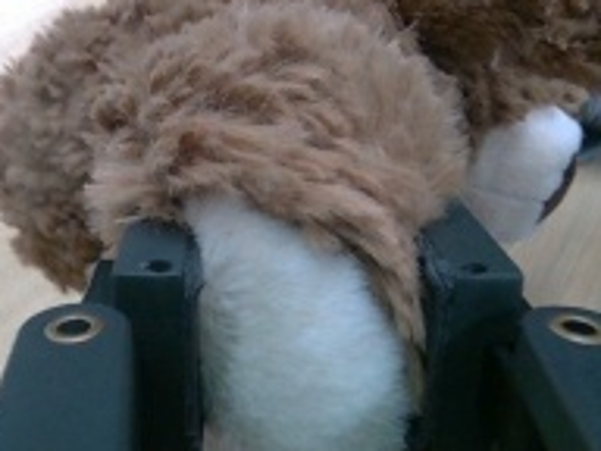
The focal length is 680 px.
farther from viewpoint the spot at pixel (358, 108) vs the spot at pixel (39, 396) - The spot at pixel (358, 108).
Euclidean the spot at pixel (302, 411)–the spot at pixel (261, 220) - 1 inch.
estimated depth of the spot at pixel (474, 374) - 3 inches.
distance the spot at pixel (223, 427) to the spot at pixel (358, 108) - 2 inches.
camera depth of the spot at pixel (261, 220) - 4 inches.
